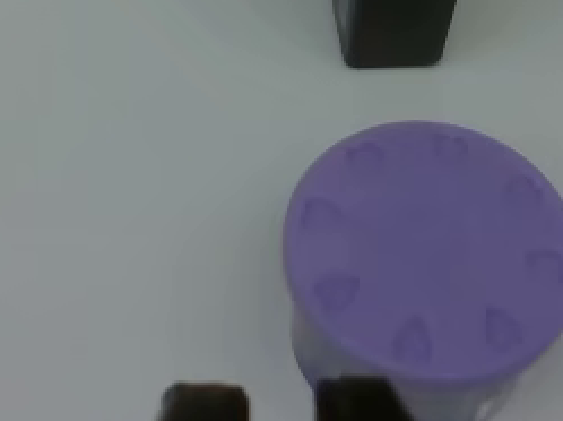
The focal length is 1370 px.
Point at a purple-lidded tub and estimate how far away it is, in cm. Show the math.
Location: (430, 247)
Edge pixels: (289, 211), (559, 331)
Span in pixels = sqrt((559 - 289)**2 + (331 - 211)**2) = 295 px
Real span ~ 7.4 cm
Distance from the camera = focal length * real span / span in pixels = 1370 * 7.4 / 295 = 34.4 cm
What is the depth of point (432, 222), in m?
0.355
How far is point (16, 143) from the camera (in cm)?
42.9
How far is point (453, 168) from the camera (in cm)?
36.5
